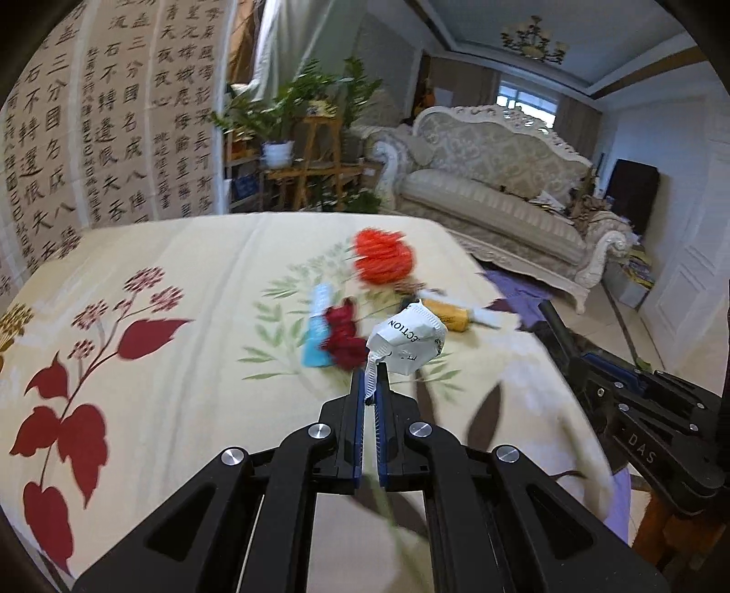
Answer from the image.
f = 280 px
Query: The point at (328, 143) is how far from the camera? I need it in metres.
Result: 1.279 metres
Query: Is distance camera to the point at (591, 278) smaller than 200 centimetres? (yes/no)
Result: Yes
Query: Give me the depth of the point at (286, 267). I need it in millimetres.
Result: 318 millimetres
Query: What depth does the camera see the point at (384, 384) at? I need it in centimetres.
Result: 10.8 centimetres
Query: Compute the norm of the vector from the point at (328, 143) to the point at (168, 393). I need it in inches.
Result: 56.9 inches
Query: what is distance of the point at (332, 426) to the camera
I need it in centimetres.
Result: 7.9 centimetres
